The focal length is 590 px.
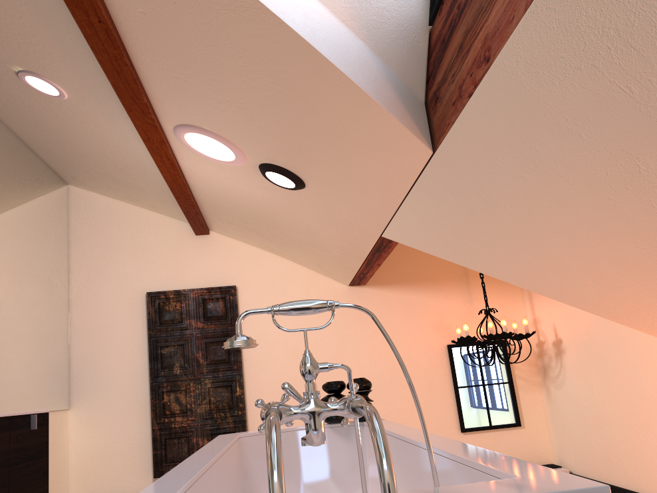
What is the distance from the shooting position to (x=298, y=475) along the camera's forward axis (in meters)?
2.76

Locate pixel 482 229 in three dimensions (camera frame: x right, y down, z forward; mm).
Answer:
(543, -58, 2079)

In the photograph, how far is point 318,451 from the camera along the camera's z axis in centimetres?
281

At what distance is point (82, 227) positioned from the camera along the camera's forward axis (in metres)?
4.43

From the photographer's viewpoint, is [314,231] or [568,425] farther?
[568,425]

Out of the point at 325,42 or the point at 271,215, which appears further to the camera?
the point at 271,215

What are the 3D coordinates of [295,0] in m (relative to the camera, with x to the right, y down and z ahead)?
(-0.09, -0.71, 1.72)

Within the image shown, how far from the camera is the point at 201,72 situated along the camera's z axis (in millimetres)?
2118

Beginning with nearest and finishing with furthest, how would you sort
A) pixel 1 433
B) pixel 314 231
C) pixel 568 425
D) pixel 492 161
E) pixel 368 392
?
pixel 492 161, pixel 1 433, pixel 368 392, pixel 314 231, pixel 568 425

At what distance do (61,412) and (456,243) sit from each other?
9.97 ft

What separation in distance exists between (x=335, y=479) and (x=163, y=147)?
1790 millimetres

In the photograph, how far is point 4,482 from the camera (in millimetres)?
2307

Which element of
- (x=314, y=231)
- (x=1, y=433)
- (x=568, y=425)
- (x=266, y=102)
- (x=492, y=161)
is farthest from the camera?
(x=568, y=425)

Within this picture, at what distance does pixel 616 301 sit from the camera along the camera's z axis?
1.74 meters

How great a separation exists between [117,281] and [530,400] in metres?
3.18

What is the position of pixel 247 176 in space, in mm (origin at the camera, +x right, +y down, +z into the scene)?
(-409, -353, 3001)

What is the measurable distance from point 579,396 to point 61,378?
136 inches

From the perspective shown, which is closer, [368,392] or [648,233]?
[648,233]

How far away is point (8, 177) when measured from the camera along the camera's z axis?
3.47 metres

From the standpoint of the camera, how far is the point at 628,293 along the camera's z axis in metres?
1.66

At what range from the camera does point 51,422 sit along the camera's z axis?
12.4ft

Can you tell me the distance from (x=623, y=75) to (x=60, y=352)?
387cm

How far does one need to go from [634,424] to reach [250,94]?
108 inches
